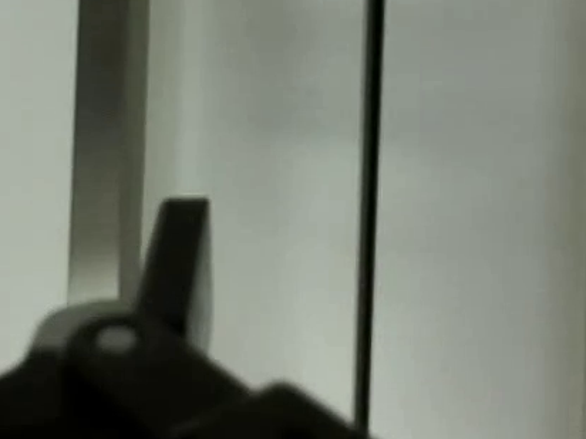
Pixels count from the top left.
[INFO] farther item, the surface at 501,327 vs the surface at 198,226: The surface at 501,327
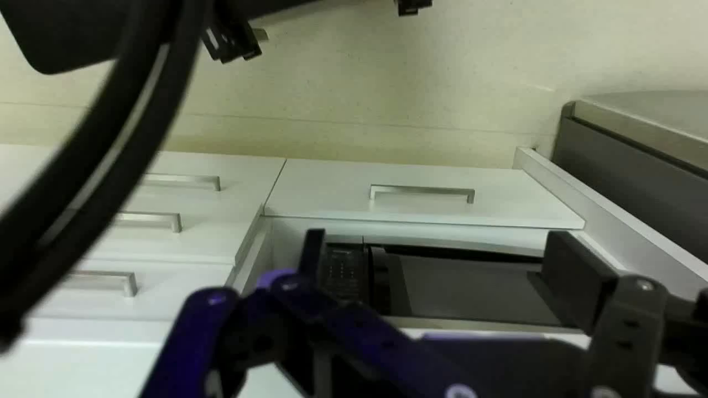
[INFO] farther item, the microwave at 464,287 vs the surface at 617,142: The surface at 617,142
